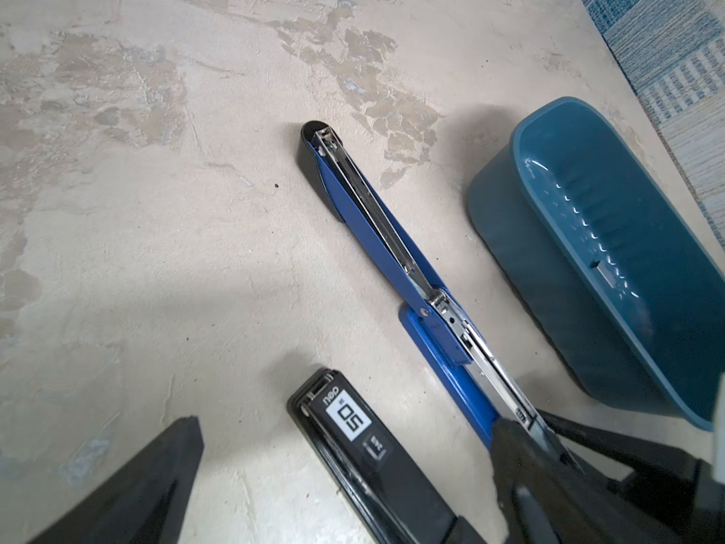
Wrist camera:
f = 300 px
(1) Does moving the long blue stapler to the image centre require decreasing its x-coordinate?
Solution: yes
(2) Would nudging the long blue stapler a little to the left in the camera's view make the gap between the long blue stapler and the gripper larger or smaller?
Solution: smaller
